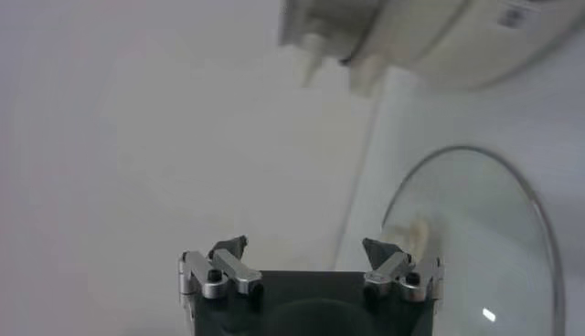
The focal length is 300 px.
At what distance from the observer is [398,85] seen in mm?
523

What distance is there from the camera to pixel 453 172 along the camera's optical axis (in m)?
0.323

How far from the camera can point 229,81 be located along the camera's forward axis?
58.0 cm

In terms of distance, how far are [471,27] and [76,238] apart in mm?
738

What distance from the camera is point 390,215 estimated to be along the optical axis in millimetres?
443

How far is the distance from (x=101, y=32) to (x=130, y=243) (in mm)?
412

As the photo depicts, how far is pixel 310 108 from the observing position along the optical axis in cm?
60.2

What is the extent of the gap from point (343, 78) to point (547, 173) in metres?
0.430

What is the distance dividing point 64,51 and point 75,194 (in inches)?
10.75

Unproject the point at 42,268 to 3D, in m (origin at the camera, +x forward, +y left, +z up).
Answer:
(0.612, 0.517, -0.204)

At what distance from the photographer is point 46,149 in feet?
1.895

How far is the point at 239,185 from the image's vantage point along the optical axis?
0.615 meters

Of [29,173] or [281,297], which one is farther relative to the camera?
[29,173]

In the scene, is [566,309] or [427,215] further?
[427,215]

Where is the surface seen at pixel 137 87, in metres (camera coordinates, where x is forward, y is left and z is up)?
(0.568, 0.297, 0.157)

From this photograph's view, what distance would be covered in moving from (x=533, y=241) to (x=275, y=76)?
48.6cm

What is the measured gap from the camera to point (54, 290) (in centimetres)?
62.2

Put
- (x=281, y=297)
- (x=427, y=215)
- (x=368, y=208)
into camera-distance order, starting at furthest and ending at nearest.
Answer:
(x=368, y=208), (x=427, y=215), (x=281, y=297)

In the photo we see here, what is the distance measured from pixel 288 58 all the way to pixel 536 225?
1.590 feet

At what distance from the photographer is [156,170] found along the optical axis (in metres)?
0.597

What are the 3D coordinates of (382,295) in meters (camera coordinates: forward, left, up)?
(0.145, -0.043, -0.061)

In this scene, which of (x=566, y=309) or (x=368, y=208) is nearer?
(x=566, y=309)

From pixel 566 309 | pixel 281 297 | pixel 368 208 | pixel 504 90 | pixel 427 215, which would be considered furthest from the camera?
pixel 368 208
